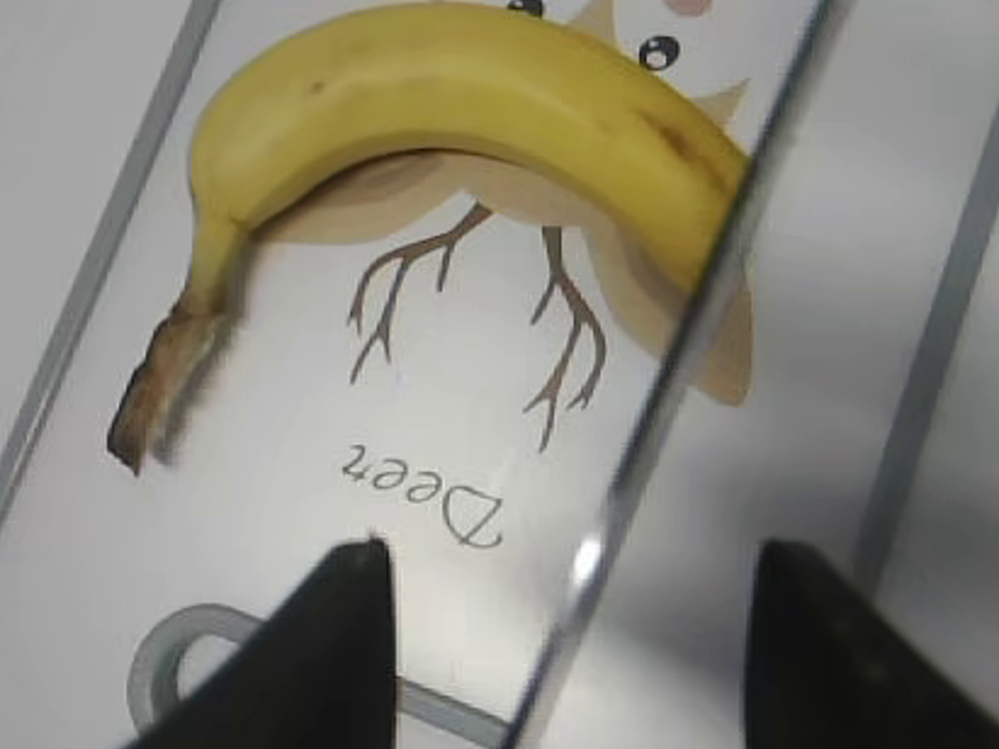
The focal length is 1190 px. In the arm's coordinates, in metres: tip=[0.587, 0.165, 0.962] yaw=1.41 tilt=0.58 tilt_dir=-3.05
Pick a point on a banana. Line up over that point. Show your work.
Banana: at (472, 108)
Spot straight below the gripper: (678, 581)
Offset right in the picture ≈ -0.047 m
Offset up in the picture ≈ 0.113 m
Picture right, in the arm's axes = (cos(yaw), sin(yaw)) = (cos(1.41), sin(1.41)) = (0.160, 0.987)
Picture up, in the arm's axes = (-sin(yaw), cos(yaw)) = (-0.987, 0.160)
Move = offset right * picture right + offset up * picture up = -0.047 * (0.160, 0.987) + 0.113 * (-0.987, 0.160) = (-0.119, -0.028) m
Target = tip + move = (0.587, 0.165) + (-0.119, -0.028) = (0.468, 0.137) m
Length of the move = sqrt((-0.119)^2 + (-0.028)^2) = 0.122 m
Lined up to begin with (within 0.02 m)? 0.122 >= 0.02, so no
